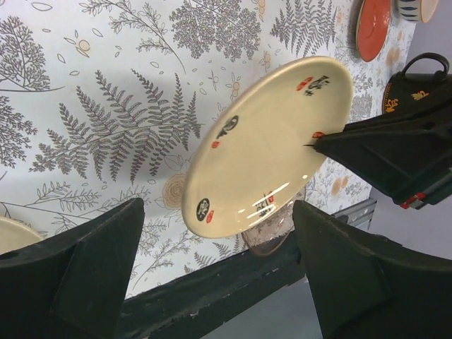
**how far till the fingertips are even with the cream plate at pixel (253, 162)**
Roughly 6 centimeters.

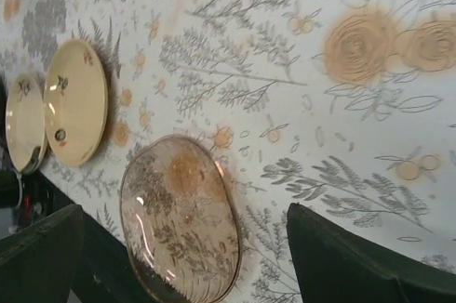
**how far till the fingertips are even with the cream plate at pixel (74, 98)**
Roughly 28 centimeters.

